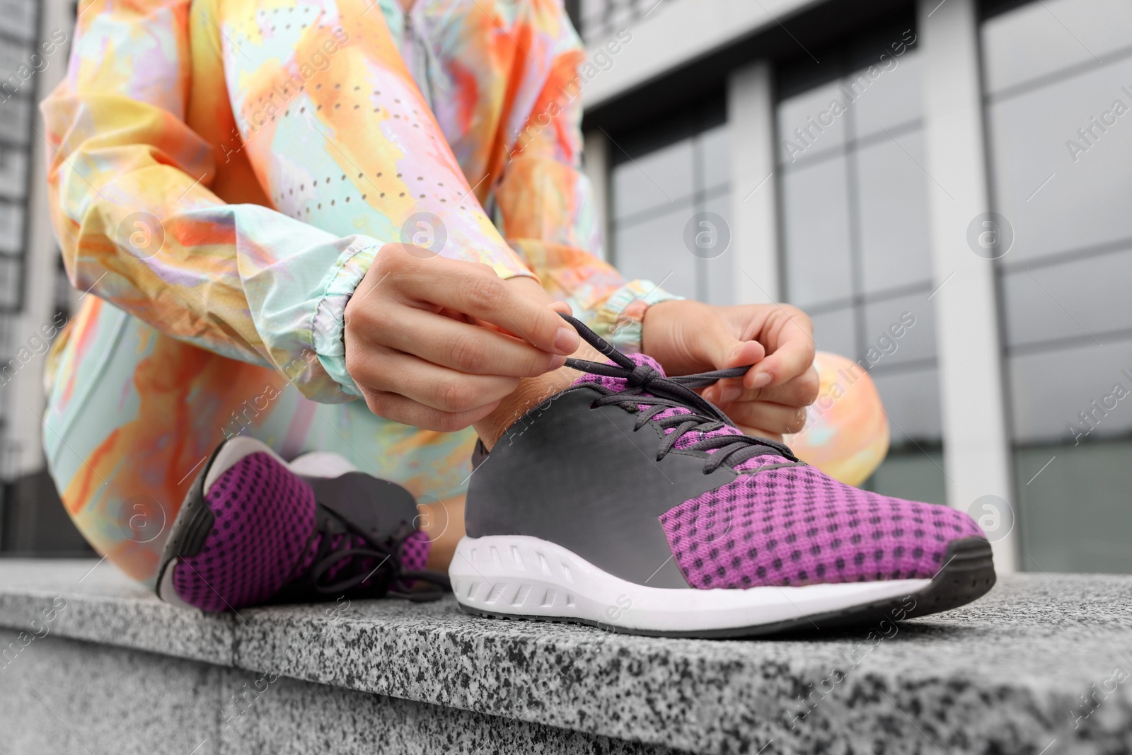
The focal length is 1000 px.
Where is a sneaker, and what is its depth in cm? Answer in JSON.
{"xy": [693, 521], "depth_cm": 47.7}
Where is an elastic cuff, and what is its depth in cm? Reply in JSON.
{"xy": [337, 311], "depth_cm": 50.1}
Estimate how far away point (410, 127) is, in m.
0.602
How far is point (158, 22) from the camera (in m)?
0.730
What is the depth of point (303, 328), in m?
0.515
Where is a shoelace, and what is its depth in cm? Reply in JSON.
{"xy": [671, 401], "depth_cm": 55.3}
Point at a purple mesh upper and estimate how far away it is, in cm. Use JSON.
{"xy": [807, 532], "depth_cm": 43.1}
